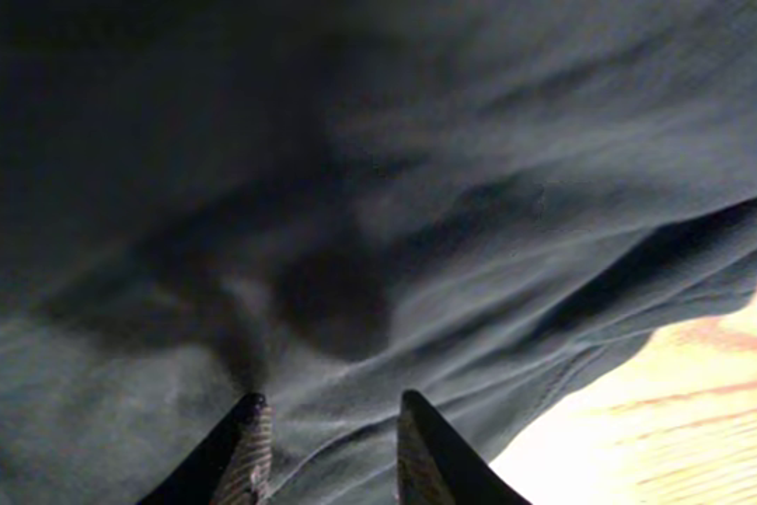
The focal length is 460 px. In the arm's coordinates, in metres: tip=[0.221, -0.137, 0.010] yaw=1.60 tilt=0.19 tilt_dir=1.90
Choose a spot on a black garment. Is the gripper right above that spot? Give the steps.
Black garment: pixel (323, 204)
Where the gripper would land: (306, 358)
Gap right in the image ≈ 0.004 m
Gap up in the image ≈ 0.040 m
Image right, in the arm's axes = (cos(yaw), sin(yaw)) = (cos(1.60), sin(1.60)) = (-0.029, 1.000)
Image up, in the arm's axes = (-sin(yaw), cos(yaw)) = (-1.000, -0.029)
Move = gap right × image right + gap up × image up = 0.004 × (-0.029, 1.000) + 0.040 × (-1.000, -0.029) = (-0.040, 0.003) m
New position = tip + move = (0.221, -0.137) + (-0.040, 0.003) = (0.181, -0.134) m
Length of the move = √((-0.040)² + 0.003²) = 0.040 m
Lined up (within 0.02 m)? 0.040 ≥ 0.02, so no
